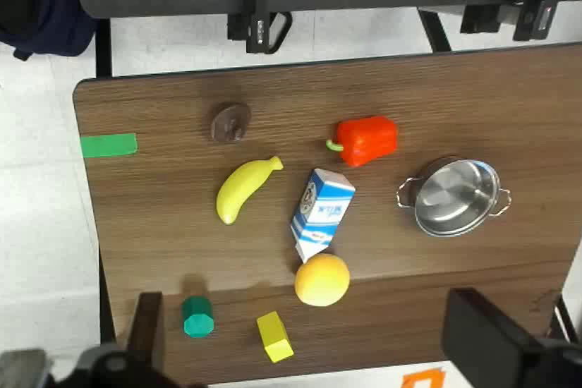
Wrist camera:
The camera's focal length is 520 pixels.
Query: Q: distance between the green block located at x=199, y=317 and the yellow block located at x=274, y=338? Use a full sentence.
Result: The green block located at x=199, y=317 and the yellow block located at x=274, y=338 sit about 11.0 cm from each other.
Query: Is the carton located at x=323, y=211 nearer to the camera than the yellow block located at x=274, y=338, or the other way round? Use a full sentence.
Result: The nearer to the camera, of the yellow block located at x=274, y=338 and the carton located at x=323, y=211, is the carton.
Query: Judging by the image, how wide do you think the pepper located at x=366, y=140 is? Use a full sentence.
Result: A grasp on the pepper located at x=366, y=140 requires a jaw opening of about 5.0 cm.
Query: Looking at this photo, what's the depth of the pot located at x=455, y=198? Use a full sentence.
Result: The camera is separated from the pot located at x=455, y=198 by 64.2 cm.
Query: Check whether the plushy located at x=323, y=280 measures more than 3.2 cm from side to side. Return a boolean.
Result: True
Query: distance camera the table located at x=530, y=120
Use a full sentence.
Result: Seen from the camera, the table located at x=530, y=120 lies at a depth of 59.7 cm.
